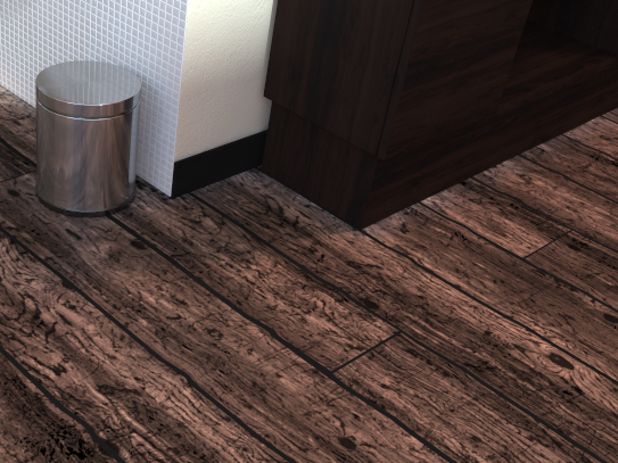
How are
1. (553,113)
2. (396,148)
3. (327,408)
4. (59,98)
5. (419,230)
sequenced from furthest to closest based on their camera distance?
(553,113) → (419,230) → (396,148) → (59,98) → (327,408)

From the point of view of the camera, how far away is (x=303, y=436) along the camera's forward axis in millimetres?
1708

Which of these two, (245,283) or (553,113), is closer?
(245,283)

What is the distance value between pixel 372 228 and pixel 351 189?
108 mm

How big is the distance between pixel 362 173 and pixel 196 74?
41 centimetres

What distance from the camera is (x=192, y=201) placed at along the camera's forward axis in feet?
7.42

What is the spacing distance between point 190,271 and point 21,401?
1.59ft

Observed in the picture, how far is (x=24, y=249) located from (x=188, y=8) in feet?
1.93

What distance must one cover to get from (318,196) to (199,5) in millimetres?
540

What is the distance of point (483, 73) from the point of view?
222 cm

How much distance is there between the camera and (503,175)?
101 inches

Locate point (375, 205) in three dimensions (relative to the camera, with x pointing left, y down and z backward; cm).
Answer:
(-15, -6, -224)

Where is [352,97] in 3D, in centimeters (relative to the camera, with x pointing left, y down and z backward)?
(-9, -28, -211)

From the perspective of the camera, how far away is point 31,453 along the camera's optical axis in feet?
5.21

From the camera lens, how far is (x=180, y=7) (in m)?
2.00

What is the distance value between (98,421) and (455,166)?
114 centimetres

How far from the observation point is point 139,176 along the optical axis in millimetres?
2320

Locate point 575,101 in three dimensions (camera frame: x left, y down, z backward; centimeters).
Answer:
(-71, -35, -275)

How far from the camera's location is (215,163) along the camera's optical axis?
2.30 m

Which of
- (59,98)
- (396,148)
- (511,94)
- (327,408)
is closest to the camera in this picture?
(327,408)

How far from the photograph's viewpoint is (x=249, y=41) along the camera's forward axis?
2.18 m

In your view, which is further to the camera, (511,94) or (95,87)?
(511,94)

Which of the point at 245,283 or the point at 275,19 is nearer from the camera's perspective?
the point at 245,283
